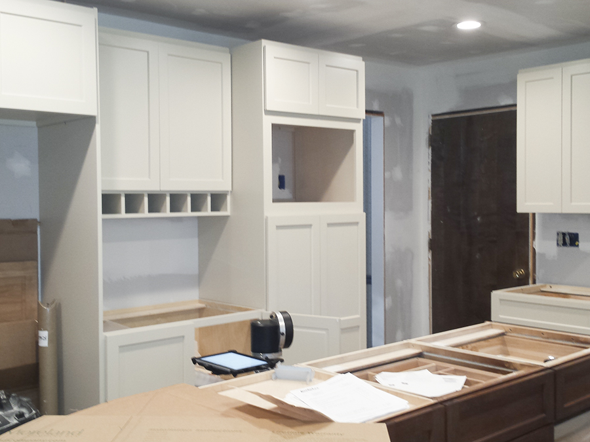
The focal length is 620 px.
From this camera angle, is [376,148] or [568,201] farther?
[376,148]

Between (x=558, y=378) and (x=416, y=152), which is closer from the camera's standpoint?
(x=558, y=378)

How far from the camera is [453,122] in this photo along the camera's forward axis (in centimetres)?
500

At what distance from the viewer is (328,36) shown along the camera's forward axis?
158 inches

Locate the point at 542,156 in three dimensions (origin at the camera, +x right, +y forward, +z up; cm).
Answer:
(161, 413, 42)

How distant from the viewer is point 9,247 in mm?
3107

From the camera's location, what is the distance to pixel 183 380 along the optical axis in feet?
10.5

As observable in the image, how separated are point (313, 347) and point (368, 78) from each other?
2367mm

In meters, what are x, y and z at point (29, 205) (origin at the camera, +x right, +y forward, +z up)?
(-1.39, 3.21, 0.08)

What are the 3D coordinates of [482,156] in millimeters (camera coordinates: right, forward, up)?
(1440, 4841, 493)

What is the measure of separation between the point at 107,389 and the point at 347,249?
1.69 meters

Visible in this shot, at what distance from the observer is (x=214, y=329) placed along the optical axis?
11.7ft

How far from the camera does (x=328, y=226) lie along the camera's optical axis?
150 inches

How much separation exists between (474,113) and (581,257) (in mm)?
1331

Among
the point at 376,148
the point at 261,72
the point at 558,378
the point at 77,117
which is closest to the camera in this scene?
the point at 558,378

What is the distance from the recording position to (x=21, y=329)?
3053mm

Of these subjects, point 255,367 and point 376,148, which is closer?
point 255,367

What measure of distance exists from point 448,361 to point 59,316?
6.37ft

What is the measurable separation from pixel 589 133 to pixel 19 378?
11.6ft

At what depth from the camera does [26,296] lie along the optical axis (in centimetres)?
316

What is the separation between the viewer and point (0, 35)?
100 inches

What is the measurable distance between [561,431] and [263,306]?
1678 mm

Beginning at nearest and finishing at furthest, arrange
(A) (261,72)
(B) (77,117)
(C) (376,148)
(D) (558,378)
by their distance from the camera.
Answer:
(D) (558,378), (B) (77,117), (A) (261,72), (C) (376,148)
